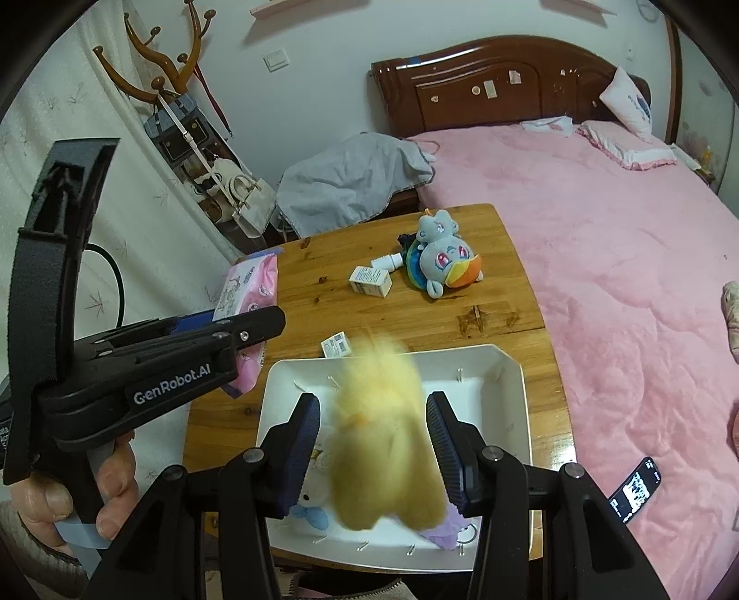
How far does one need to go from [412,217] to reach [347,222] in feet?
1.346

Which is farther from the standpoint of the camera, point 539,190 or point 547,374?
point 539,190

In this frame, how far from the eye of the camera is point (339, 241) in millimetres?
596

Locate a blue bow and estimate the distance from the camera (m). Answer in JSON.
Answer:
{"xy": [316, 518], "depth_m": 0.292}

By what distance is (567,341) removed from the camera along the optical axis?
0.462 m

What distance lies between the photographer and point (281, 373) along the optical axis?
1.197ft

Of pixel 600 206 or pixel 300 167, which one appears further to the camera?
pixel 300 167

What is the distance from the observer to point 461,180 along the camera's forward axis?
792 mm

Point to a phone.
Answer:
[634, 488]

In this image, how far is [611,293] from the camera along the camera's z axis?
477mm

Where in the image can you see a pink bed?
[623,278]

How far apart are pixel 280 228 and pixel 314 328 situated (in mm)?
648

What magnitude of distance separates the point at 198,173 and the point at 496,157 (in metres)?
1.061

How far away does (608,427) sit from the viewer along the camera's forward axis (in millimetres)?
356

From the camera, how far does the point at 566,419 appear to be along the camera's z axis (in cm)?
29.5

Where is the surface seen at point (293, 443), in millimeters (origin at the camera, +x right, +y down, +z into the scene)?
(-27, 40, 86)

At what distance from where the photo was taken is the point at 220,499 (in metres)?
0.057

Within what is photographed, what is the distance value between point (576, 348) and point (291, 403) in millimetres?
516

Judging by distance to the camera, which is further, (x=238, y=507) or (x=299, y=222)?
(x=299, y=222)

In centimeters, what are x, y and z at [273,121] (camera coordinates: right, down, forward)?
(-43.3, -86.8, 93.4)

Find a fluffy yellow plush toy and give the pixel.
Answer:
(384, 448)
